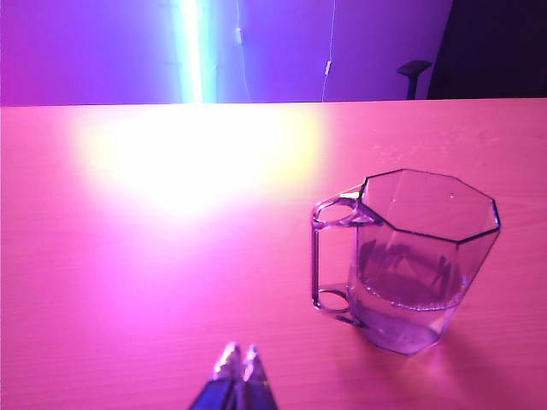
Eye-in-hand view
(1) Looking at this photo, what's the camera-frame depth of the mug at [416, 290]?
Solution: Roughly 0.222 m.
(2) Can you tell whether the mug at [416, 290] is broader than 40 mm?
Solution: Yes.
